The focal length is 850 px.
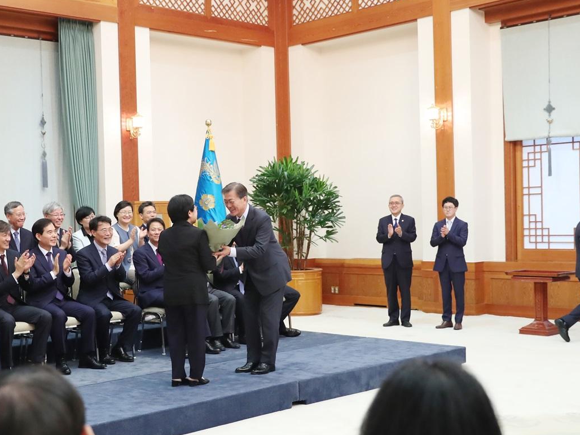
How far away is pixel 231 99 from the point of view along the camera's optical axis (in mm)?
11430

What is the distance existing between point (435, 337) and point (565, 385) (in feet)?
7.66

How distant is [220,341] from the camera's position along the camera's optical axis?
23.9ft

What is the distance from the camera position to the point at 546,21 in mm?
9766

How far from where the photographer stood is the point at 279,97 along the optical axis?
11.6 metres

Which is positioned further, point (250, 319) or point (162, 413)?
point (250, 319)

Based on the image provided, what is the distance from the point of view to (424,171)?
1033cm

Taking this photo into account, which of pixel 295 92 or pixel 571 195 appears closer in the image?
pixel 571 195

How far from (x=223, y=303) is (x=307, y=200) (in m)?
3.17

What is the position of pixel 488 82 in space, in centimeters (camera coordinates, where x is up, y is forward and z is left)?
(157, 1026, -231)

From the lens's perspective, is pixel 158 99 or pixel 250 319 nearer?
pixel 250 319

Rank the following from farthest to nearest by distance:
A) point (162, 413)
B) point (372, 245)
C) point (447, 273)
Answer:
point (372, 245) > point (447, 273) > point (162, 413)

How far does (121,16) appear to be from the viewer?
9.68m

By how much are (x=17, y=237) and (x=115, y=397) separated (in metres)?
2.07

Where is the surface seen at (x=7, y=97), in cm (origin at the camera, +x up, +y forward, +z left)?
(130, 901, 306)

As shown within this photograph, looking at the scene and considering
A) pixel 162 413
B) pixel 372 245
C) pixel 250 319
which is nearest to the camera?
pixel 162 413

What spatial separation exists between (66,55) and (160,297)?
3785 mm

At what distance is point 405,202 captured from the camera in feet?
36.1

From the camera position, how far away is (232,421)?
5077 mm

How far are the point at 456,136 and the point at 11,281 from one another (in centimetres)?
600

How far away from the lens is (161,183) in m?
10.6

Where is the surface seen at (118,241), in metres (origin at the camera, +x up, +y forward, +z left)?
(-0.20, 7.16, 1.46)

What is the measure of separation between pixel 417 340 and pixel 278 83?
188 inches
